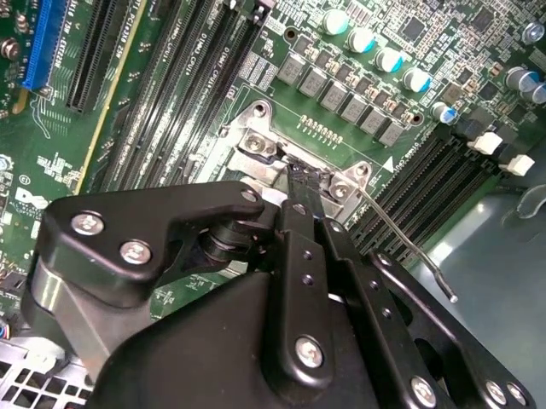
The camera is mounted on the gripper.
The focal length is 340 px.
From the camera, how far is pixel (x=152, y=185)? Tell me briefly.
I'd say 0.163 m.
Depth-wise, which is further back, pixel (x=90, y=258) or pixel (x=325, y=243)? Tell me briefly.
Pixel (x=325, y=243), I'd say.
What's the camera depth reading for pixel (x=501, y=195)? Tell me briefly.
It's 0.166 m away.
Tell me how far into the scene pixel (x=357, y=374) sits, measured from the camera. Tell me briefly.
The camera is 0.073 m from pixel (x=357, y=374).
From the camera, how far is pixel (x=18, y=121)? Tell me briefly.
The camera is 0.149 m from pixel (x=18, y=121).
